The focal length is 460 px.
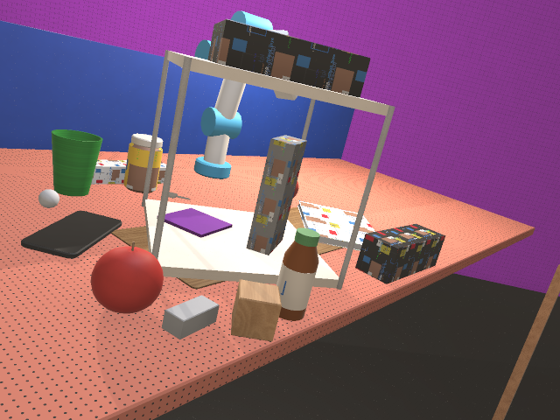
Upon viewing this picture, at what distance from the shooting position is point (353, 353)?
7.638ft

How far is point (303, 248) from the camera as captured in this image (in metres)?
0.57

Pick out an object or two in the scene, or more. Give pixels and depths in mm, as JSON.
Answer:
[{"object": "tile", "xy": [196, 222], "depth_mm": 784}, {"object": "ball", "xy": [48, 199], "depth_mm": 739}, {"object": "phone", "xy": [72, 234], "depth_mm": 661}, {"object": "box", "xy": [399, 252], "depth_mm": 766}]

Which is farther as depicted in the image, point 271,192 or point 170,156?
point 271,192

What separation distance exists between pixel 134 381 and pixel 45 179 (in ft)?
1.97

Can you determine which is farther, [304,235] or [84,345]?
[304,235]

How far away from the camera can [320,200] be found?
122.8 cm

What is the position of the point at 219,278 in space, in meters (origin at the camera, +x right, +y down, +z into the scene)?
(-0.084, 0.095, 0.643)

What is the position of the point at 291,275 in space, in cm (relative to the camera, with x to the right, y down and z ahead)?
(1.5, 8.0, 57.1)

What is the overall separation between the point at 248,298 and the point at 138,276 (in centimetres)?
12.0

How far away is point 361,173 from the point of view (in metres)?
1.80

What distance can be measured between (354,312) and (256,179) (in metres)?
0.68

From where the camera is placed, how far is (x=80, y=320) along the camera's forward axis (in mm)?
487

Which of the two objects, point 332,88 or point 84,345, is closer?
point 84,345

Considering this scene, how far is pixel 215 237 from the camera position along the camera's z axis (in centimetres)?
75.4

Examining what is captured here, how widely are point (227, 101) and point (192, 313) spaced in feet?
2.44

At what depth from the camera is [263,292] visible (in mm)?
536

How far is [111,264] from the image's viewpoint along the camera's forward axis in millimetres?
489
